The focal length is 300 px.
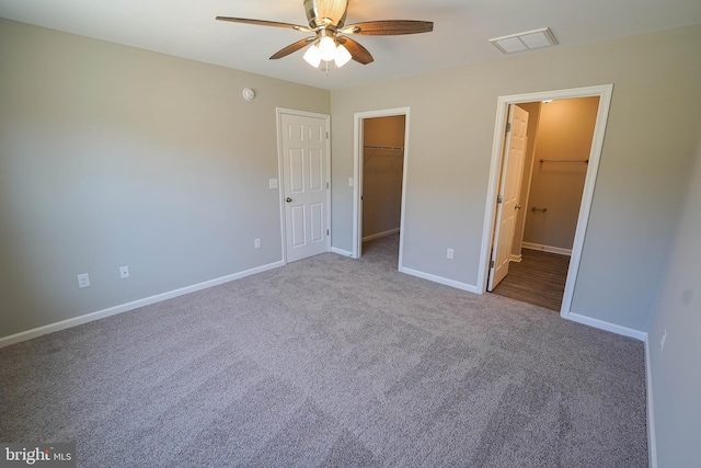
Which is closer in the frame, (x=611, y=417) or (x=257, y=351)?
(x=611, y=417)

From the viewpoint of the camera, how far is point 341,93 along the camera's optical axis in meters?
4.16

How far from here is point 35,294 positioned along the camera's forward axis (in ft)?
8.03

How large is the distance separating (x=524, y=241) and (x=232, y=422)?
528cm

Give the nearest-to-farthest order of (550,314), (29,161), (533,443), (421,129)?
(533,443) < (29,161) < (550,314) < (421,129)

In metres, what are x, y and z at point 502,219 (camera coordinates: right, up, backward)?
(1.69, 0.16, -3.34)

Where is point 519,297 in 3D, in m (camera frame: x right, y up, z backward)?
(1.86, -0.70, -3.31)

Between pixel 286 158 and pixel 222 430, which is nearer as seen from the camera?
pixel 222 430

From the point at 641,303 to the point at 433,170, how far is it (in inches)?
86.1

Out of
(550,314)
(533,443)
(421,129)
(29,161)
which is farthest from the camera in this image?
(421,129)

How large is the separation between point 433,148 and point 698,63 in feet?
6.55

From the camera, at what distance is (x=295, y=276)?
3803 mm

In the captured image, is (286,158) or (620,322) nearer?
(620,322)

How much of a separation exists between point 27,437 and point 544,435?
275 centimetres

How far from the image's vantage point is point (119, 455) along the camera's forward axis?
4.92 ft

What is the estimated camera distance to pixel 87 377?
2021mm

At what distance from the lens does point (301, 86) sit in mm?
3908

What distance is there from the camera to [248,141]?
138 inches

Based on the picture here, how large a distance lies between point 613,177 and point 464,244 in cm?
140

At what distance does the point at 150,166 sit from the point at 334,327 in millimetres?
2295

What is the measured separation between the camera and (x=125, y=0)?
186 centimetres

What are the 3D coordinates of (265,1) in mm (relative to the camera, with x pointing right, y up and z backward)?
(-522, 1427, -1847)

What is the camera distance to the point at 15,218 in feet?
7.50
